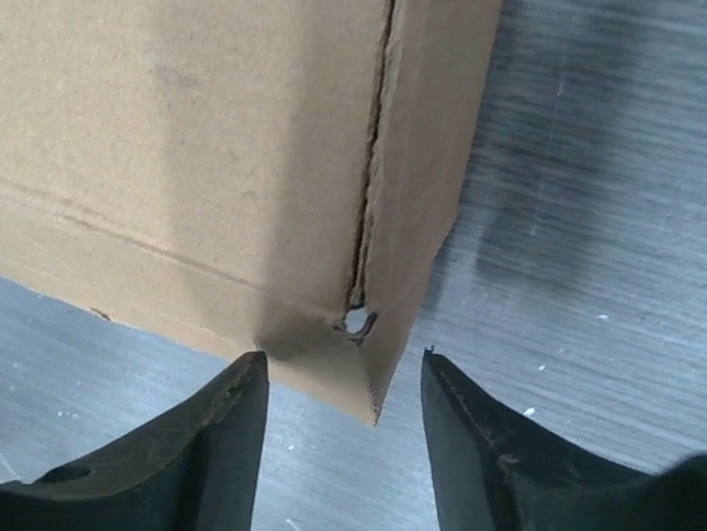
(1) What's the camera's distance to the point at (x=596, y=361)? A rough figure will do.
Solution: 16 centimetres
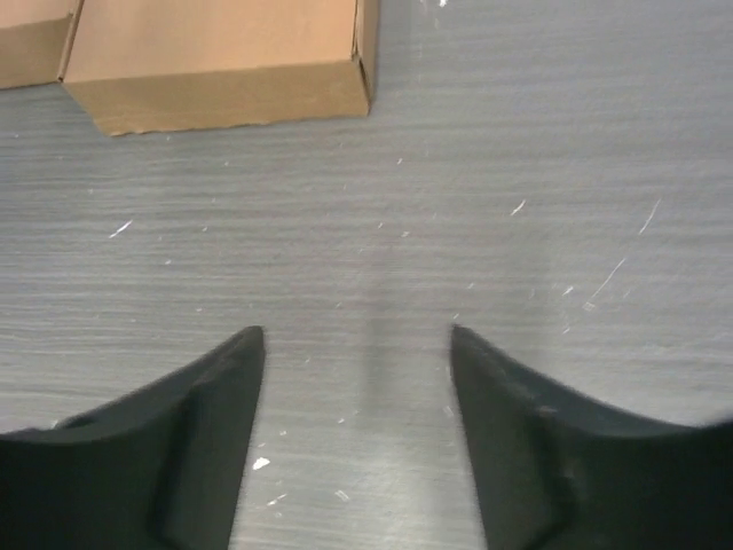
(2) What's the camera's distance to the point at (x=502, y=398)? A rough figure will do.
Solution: 9 centimetres
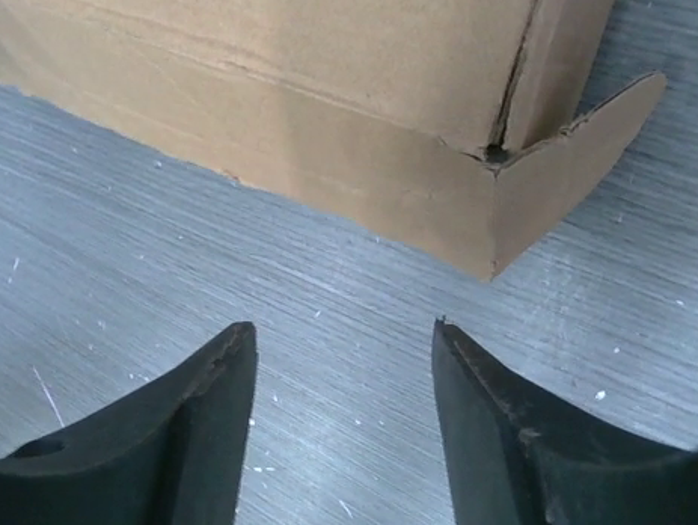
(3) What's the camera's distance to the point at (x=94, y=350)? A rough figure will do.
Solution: 35 centimetres
